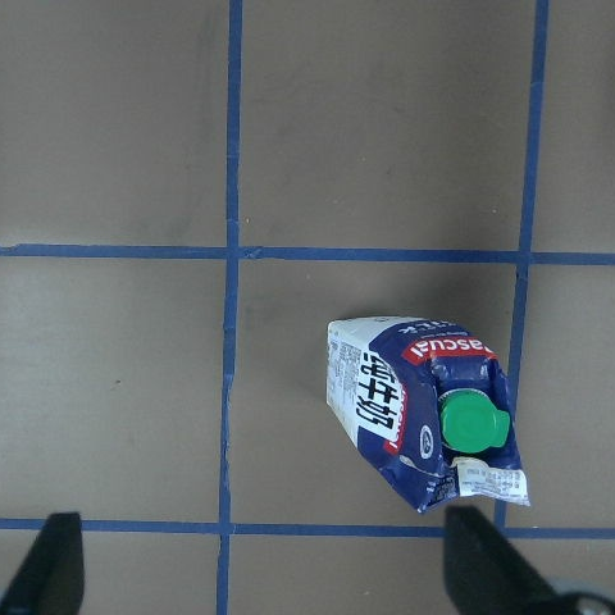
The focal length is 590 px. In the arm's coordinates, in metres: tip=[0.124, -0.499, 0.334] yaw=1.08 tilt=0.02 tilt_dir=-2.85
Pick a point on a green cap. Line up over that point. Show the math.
Green cap: pixel (473, 426)
Spot straight below the gripper: (238, 345)
Offset right in the image ≈ 0.119 m
Offset up in the image ≈ -0.016 m
Image right, in the arm's axes = (cos(yaw), sin(yaw)) = (cos(1.08), sin(1.08)) = (0.471, 0.882)
Image up, in the arm's axes = (-sin(yaw), cos(yaw)) = (-0.882, 0.471)
Move = offset right × image right + offset up × image up = 0.119 × (0.471, 0.882) + (-0.016) × (-0.882, 0.471) = (0.070, 0.097) m
Target = tip + move = (0.124, -0.499) + (0.070, 0.097) = (0.194, -0.402) m
Length of the move = √(0.070² + 0.097²) = 0.120 m
Lined up already (within 0.02 m)? 0.120 ≥ 0.02, so no
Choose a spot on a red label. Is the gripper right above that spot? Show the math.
Red label: pixel (419, 351)
Spot straight below the gripper: (238, 345)
Offset right in the image ≈ 0.099 m
Offset up in the image ≈ 0.019 m
Image right, in the arm's axes = (cos(yaw), sin(yaw)) = (cos(1.08), sin(1.08)) = (0.471, 0.882)
Image up, in the arm's axes = (-sin(yaw), cos(yaw)) = (-0.882, 0.471)
Move = offset right × image right + offset up × image up = 0.099 × (0.471, 0.882) + 0.019 × (-0.882, 0.471) = (0.030, 0.096) m
Target = tip + move = (0.124, -0.499) + (0.030, 0.096) = (0.154, -0.403) m
Length of the move = √(0.030² + 0.096²) = 0.101 m
Lined up (within 0.02 m)? 0.101 ≥ 0.02, so no
